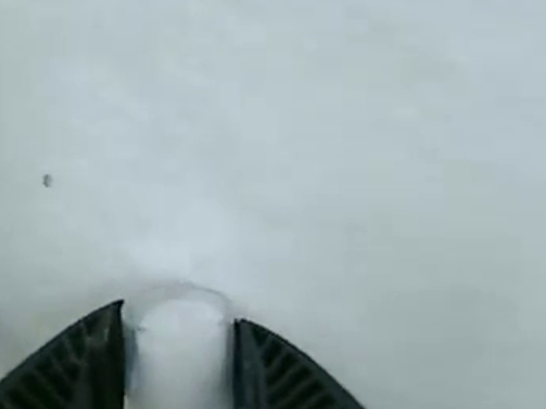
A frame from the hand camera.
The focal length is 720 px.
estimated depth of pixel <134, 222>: 13.0 centimetres
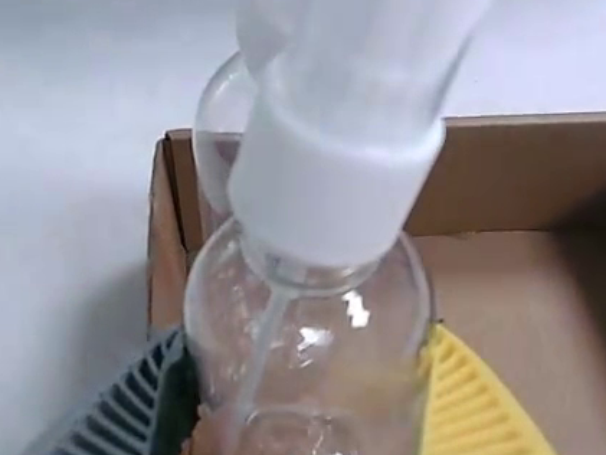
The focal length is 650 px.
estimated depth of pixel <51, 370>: 22.8 centimetres
